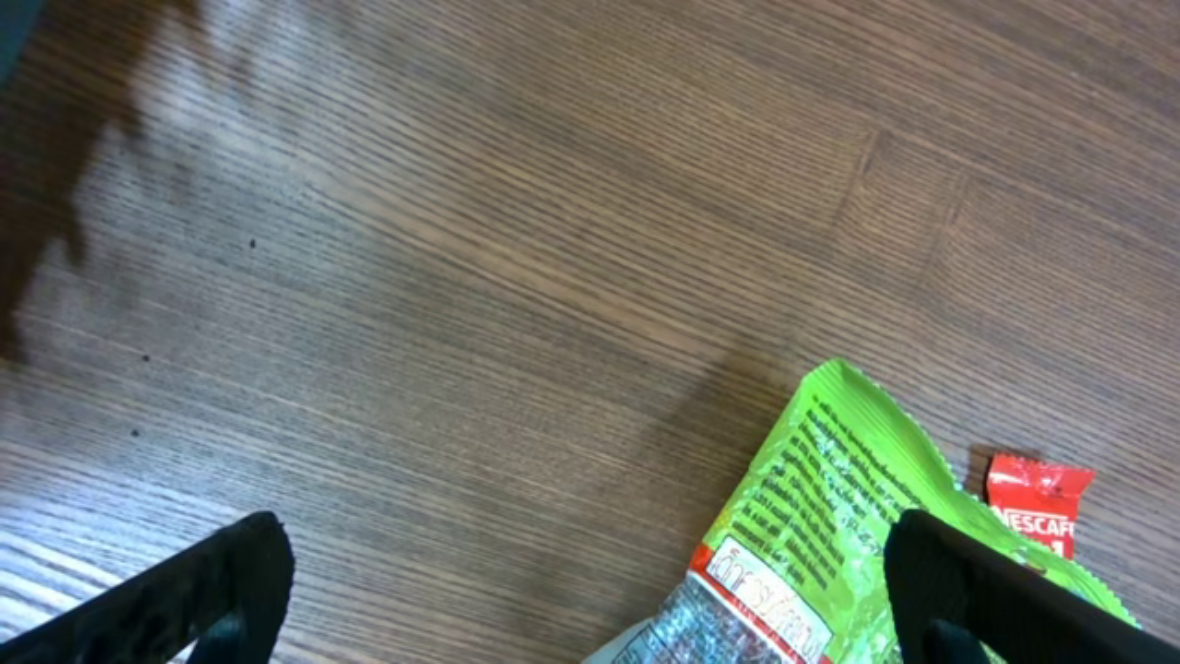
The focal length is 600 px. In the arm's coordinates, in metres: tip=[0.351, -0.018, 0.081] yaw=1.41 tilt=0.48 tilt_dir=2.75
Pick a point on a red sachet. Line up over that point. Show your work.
Red sachet: pixel (1035, 489)
Where the gripper would land: (555, 444)
Gap right in the image: about 0.165 m
Gap up in the image: about -0.018 m
Image right, in the arm's axes = (cos(yaw), sin(yaw)) = (cos(1.41), sin(1.41)) = (0.160, 0.987)
Image up, in the arm's axes = (-sin(yaw), cos(yaw)) = (-0.987, 0.160)
Move = gap right * image right + gap up * image up = 0.165 * (0.160, 0.987) + (-0.018) * (-0.987, 0.160) = (0.044, 0.160) m
Goal = tip + move = (0.351, -0.018) + (0.044, 0.160) = (0.395, 0.142) m
Distance to move = sqrt(0.044^2 + 0.160^2) = 0.166 m
Lined up before moving (within 0.02 m)? 0.166 >= 0.02, so no
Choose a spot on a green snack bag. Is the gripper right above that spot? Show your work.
Green snack bag: pixel (780, 600)
Where the gripper would land: (555, 444)
Gap right in the image: about 0.061 m
Gap up in the image: about -0.039 m
Image right, in the arm's axes = (cos(yaw), sin(yaw)) = (cos(1.41), sin(1.41)) = (0.160, 0.987)
Image up, in the arm's axes = (-sin(yaw), cos(yaw)) = (-0.987, 0.160)
Move = gap right * image right + gap up * image up = 0.061 * (0.160, 0.987) + (-0.039) * (-0.987, 0.160) = (0.048, 0.054) m
Goal = tip + move = (0.351, -0.018) + (0.048, 0.054) = (0.399, 0.036) m
Distance to move = sqrt(0.048^2 + 0.054^2) = 0.072 m
Lined up (within 0.02 m)? 0.072 >= 0.02, so no
